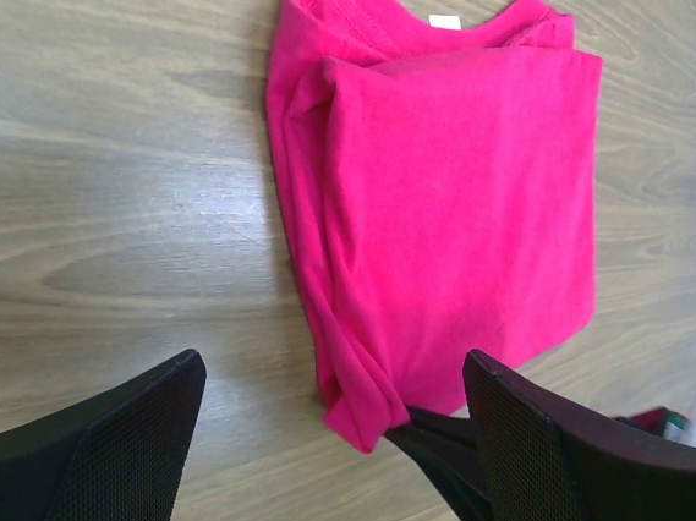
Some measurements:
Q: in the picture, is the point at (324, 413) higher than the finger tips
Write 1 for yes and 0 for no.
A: 0
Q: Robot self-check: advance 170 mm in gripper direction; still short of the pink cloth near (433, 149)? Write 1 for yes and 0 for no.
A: 0
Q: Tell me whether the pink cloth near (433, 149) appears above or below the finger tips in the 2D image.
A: Above
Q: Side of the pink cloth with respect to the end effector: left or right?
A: Right
